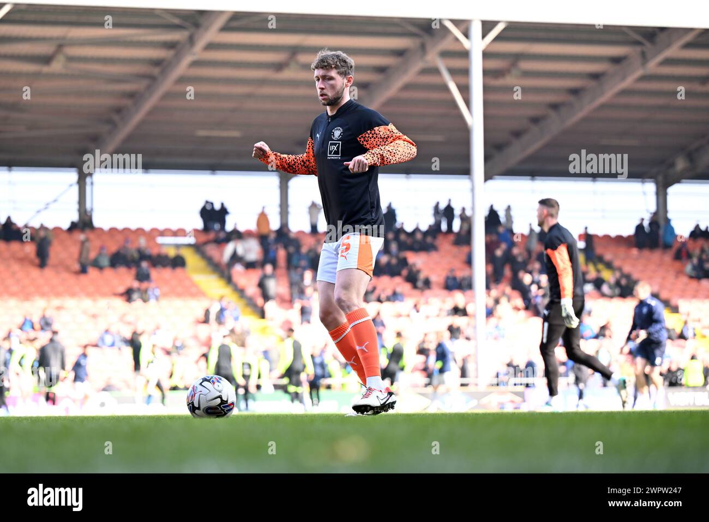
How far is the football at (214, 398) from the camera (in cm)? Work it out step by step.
Opposite edges: (186, 397), (236, 397)
Actual size ≈ 30.6 cm
Apparent size = 236 − 186 = 50 px
Focal length ≈ 990 px
Distance from the camera = focal length × actual size / apparent size = 990 × 30.6 / 50 = 605.9 cm
